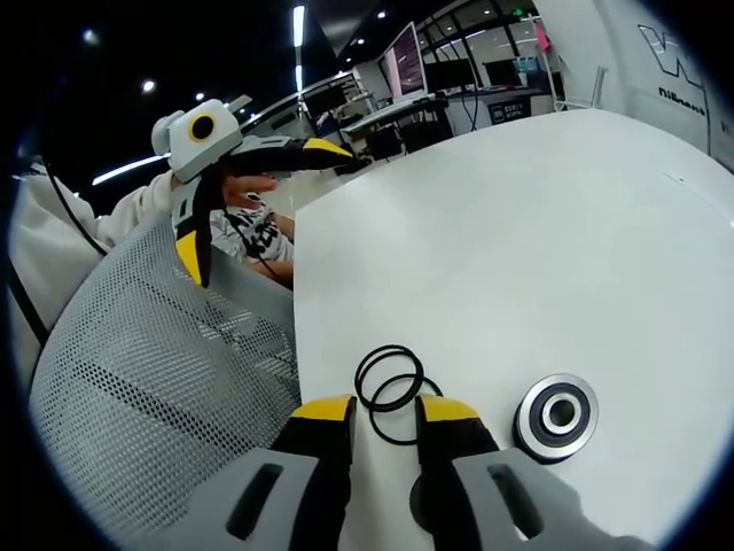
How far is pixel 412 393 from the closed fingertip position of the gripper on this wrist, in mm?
17

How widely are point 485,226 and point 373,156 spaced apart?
12.032 feet

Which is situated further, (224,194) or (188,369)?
(224,194)

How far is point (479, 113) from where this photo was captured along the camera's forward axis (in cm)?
149.9

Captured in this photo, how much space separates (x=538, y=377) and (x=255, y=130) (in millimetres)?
6150

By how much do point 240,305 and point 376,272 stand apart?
13.5cm

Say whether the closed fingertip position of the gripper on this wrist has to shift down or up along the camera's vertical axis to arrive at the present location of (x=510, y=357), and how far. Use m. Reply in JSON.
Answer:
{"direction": "up", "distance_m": 0.019}

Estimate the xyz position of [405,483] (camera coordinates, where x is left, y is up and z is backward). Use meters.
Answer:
(-0.014, -0.103, -0.093)

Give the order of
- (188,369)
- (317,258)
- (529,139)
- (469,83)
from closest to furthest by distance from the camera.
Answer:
(188,369) < (317,258) < (529,139) < (469,83)

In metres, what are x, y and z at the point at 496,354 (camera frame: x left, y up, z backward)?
(-0.070, -0.042, -0.127)

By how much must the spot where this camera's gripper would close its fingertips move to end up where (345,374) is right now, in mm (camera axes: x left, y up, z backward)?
(26, -2, -34)

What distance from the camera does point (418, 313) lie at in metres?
0.17

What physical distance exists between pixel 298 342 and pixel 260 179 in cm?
17.4

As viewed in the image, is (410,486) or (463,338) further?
(463,338)

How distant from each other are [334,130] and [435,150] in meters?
3.66

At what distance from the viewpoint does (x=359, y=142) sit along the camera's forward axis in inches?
138.70

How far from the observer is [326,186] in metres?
3.49

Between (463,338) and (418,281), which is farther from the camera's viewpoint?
(418,281)

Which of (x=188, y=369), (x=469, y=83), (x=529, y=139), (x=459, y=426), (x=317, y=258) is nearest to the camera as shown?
(x=459, y=426)

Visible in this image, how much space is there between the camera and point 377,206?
33.7 cm

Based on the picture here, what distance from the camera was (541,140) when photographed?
33.1cm

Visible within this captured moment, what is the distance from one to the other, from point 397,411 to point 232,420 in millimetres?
118

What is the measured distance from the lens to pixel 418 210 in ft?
0.93

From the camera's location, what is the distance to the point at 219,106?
0.479 ft

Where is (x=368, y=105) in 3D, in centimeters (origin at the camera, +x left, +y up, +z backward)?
(16.3, 328.3, -362.9)

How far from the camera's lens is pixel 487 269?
6.93 inches

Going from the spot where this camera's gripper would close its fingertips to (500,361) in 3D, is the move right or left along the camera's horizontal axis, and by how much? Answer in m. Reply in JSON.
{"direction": "right", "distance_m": 0.067}
